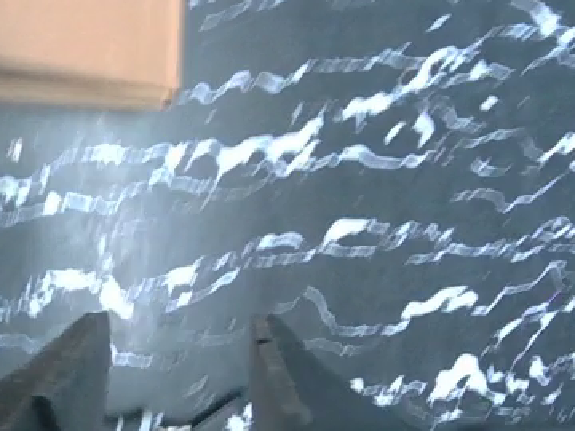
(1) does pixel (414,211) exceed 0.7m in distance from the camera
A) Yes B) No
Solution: B
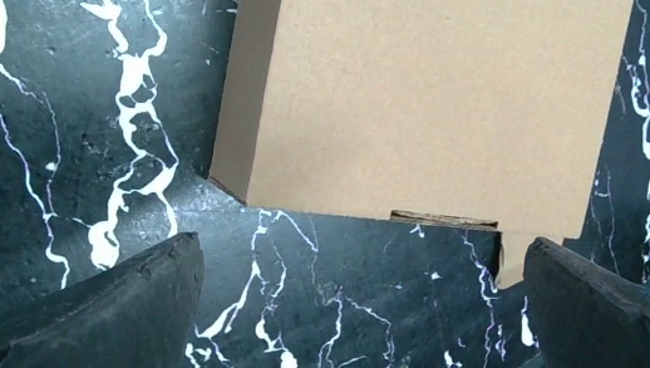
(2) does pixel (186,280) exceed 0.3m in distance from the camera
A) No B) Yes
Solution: A
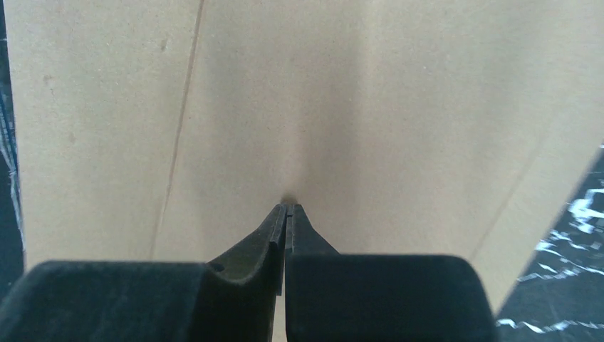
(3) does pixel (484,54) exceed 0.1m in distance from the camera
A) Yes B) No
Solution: A
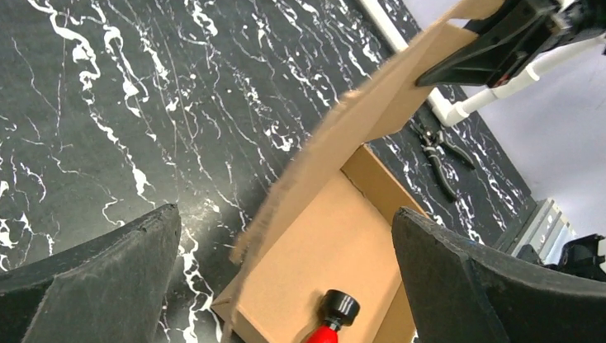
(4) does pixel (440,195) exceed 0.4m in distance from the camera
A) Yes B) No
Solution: A
